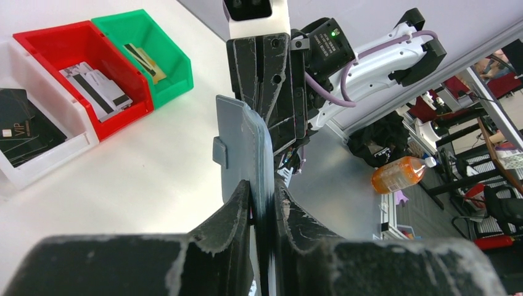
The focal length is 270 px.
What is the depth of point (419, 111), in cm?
140.3
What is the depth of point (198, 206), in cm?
51.4
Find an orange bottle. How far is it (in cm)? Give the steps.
Pixel: (400, 174)
Edge pixels: (398, 160), (409, 186)
Size in pixels = √((409 − 398)² + (186 − 160)²) = 28 px
Real size ≈ 9.3 cm
Depth = focal length × real size / size in pixels = 270 × 9.3 / 28 = 89.7 cm
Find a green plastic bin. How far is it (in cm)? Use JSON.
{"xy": [129, 27], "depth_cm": 53.6}
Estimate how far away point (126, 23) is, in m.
0.522
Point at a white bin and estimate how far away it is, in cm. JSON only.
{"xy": [24, 74], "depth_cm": 39.5}
